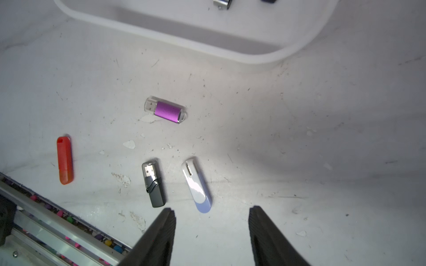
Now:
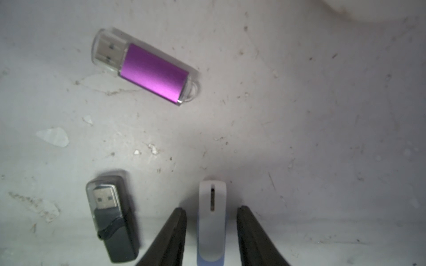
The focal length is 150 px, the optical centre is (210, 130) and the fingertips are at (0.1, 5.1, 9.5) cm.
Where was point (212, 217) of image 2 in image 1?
[192, 178]
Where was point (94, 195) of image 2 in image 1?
[145, 169]
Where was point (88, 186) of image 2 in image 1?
[142, 165]
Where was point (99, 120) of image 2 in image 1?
[147, 134]
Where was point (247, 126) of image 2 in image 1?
[211, 129]
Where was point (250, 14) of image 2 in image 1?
[205, 79]
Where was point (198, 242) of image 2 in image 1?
[191, 194]
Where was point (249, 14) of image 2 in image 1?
[204, 79]
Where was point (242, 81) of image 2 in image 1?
[206, 108]
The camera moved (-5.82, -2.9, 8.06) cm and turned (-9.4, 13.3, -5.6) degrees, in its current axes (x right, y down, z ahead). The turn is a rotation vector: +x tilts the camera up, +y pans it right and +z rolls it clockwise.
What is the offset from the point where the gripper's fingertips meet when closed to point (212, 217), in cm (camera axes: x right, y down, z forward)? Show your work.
Same point in image 1: (192, 178)
Lens distortion: small
Corrected for the turn = (192, 178) rotated by (9.4, -13.3, 5.6) degrees = (153, 150)
Disparity in y = 150 − 217 = -67 px
Pixels from centre = 150 − 130 = 20 px
Depth = (focal length × move down − pixels from centre × move ahead) ÷ disparity = (150 × (-2.9) − 20 × 8.06) ÷ (-67) = (-435 − 161.2) ÷ (-67) = -596.2 ÷ (-67) = 8.9 cm
Right of the camera ≈ 0.1 cm
Down from the camera ≈ 4.8 cm
Offset = (right, down, depth) − fingertips = (0.1, 4.8, 8.9) − (0.1, 5.1, 9.5) = (0.0, -0.3, -0.6) cm
Would the fingertips close on that exact spot? yes
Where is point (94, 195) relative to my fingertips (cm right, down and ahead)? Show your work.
Same point in image 1: (145, 169)
Lens distortion: small
Corrected for the turn = (145, 169) rotated by (9.4, -13.3, 5.6) degrees = (98, 138)
Disparity in y = 138 − 195 = -57 px
Pixels from centre = 138 − 130 = 8 px
Depth = (focal length × move down − pixels from centre × move ahead) ÷ disparity = (150 × (-2.9) − 8 × 8.06) ÷ (-57) = (-435 − 64.48) ÷ (-57) = -499.48 ÷ (-57) = 8.8 cm
Right of the camera ≈ -6.8 cm
Down from the camera ≈ 3.6 cm
Offset = (right, down, depth) − fingertips = (-6.8, 3.6, 8.8) − (0.1, 5.1, 9.5) = (-6.9, -1.5, -0.7) cm
Would the fingertips close on that exact spot? no
